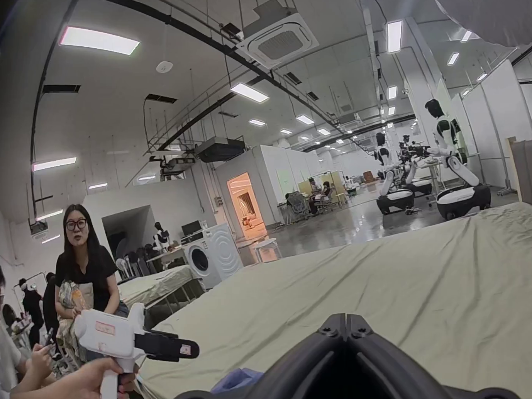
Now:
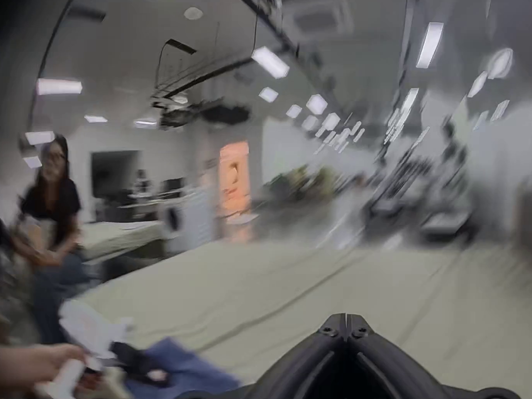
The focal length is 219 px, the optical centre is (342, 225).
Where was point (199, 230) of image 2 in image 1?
[226, 262]
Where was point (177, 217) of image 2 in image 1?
[204, 256]
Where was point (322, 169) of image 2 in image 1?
[328, 178]
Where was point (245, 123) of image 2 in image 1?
[242, 155]
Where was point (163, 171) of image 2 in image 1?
[177, 218]
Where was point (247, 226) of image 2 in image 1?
[272, 247]
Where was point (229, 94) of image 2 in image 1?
[219, 132]
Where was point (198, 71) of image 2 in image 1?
[184, 117]
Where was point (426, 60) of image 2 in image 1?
[395, 51]
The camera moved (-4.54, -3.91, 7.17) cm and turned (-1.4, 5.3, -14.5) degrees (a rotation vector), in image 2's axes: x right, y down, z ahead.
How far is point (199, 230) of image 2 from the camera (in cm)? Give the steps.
Match in image 1: (226, 262)
Lens distortion: too large to triangulate
Depth by eye ≈ 269.1 cm
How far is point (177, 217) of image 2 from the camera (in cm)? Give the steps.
Match in image 1: (204, 256)
Lens distortion: too large to triangulate
Depth by eye ≈ 237.5 cm
